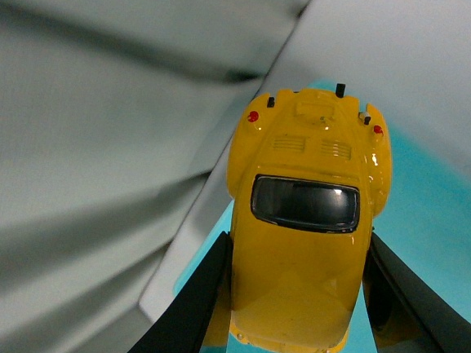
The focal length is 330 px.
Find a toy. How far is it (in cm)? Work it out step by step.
Position in the image: (308, 170)
Opposite edges: (232, 220), (372, 220)
Size in pixels = 372 - 232 = 140 px
True size ≈ 3.6 cm
Depth = focal length * true size / size in pixels = 330 * 3.6 / 140 = 8.5 cm
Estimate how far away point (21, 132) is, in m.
0.135
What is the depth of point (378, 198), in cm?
8.8
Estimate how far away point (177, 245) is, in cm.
40.6
